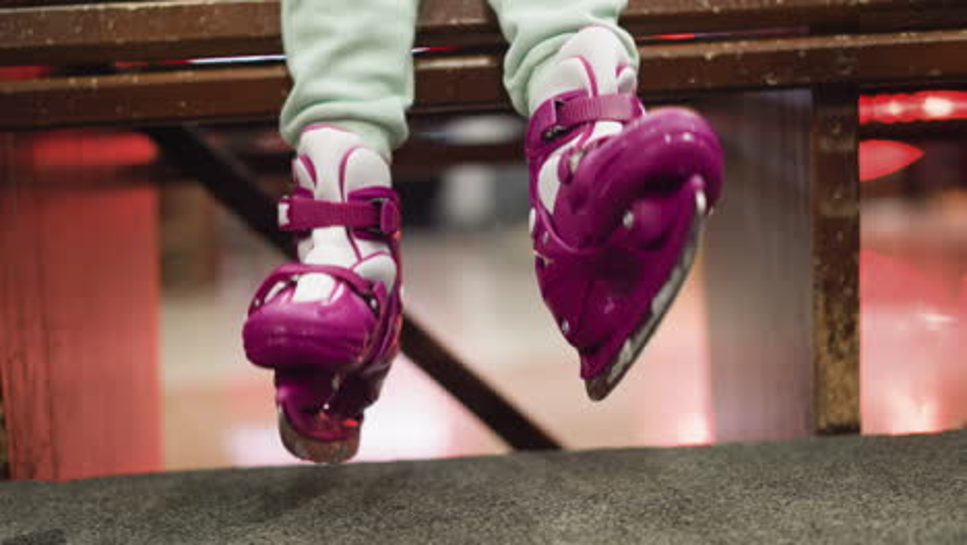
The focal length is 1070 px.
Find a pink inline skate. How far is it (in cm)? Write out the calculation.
Location: (614, 201)
Edges: (602, 27), (614, 387)
Span in the image = sqrt((614 - 602)^2 + (387 - 27)^2) = 360 px
Real span ≈ 24.1 cm
Depth = focal length * real span / span in the image = 1070 * 24.1 / 360 = 71.6 cm
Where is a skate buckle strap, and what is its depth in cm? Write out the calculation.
Location: (313, 269)
Edges: (257, 290), (381, 283)
Span in the image = sqrt((381 - 257)^2 + (290 - 283)^2) = 124 px
Real span ≈ 8.7 cm
Depth = focal length * real span / span in the image = 1070 * 8.7 / 124 = 75.1 cm
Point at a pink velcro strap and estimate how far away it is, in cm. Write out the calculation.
Location: (339, 215)
Edges: (279, 213), (399, 215)
Span in the image = sqrt((399 - 279)^2 + (215 - 213)^2) = 120 px
Real span ≈ 8.9 cm
Depth = focal length * real span / span in the image = 1070 * 8.9 / 120 = 79.4 cm
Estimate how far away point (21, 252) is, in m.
1.140
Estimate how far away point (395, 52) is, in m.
0.825
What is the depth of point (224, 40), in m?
0.989
